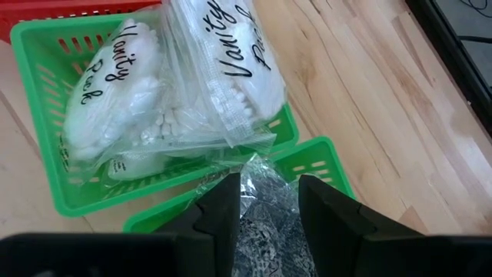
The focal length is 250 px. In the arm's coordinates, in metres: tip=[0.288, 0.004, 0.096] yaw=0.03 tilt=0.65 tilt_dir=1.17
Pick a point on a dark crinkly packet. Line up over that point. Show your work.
Dark crinkly packet: pixel (268, 219)
Where the gripper would land: (219, 189)
Offset right in the image ≈ 0.015 m
Offset up in the image ≈ -0.019 m
Image right, in the arm's axes = (cos(yaw), sin(yaw)) = (cos(0.03), sin(0.03)) = (1.000, 0.030)
Image up, in the arm's axes = (-sin(yaw), cos(yaw)) = (-0.030, 1.000)
Move = offset right × image right + offset up × image up = 0.015 × (1.000, 0.030) + (-0.019) × (-0.030, 1.000) = (0.016, -0.019) m
New position = tip + move = (0.288, 0.004) + (0.016, -0.019) = (0.304, -0.015) m
Length of the move = √(0.016² + (-0.019)²) = 0.025 m
Lined up before moving (within 0.02 m)? 0.025 ≥ 0.02, so no
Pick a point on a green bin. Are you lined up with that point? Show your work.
Green bin: pixel (327, 157)
Where the gripper would land: (219, 189)
Offset right in the image ≈ 0.073 m
Offset up in the image ≈ 0.023 m
Image right, in the arm's axes = (cos(yaw), sin(yaw)) = (cos(0.03), sin(0.03)) = (1.000, 0.030)
Image up, in the arm's axes = (-sin(yaw), cos(yaw)) = (-0.030, 1.000)
Move = offset right × image right + offset up × image up = 0.073 × (1.000, 0.030) + 0.023 × (-0.030, 1.000) = (0.072, 0.025) m
New position = tip + move = (0.288, 0.004) + (0.072, 0.025) = (0.360, 0.029) m
Length of the move = √(0.072² + 0.025²) = 0.076 m
Lined up (within 0.02 m)? 0.076 ≥ 0.02, so no
